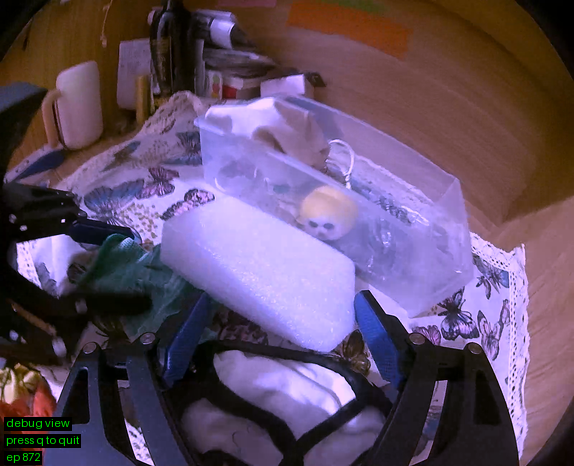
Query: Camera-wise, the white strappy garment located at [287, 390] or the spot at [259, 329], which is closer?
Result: The white strappy garment located at [287, 390] sits closer.
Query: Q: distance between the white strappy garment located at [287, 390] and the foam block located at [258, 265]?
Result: 7 centimetres
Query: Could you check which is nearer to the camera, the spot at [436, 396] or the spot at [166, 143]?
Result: That's the spot at [436, 396].
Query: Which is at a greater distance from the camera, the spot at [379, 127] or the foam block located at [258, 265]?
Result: The spot at [379, 127].
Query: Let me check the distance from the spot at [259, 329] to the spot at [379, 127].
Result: It's about 36 centimetres.
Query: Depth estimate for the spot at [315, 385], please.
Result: I'd say 10 centimetres.
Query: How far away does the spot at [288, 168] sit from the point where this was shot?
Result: The spot at [288, 168] sits about 15 centimetres away.
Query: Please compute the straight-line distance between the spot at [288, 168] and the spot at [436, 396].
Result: Roughly 21 centimetres.
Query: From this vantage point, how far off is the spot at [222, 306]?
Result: About 14 centimetres.
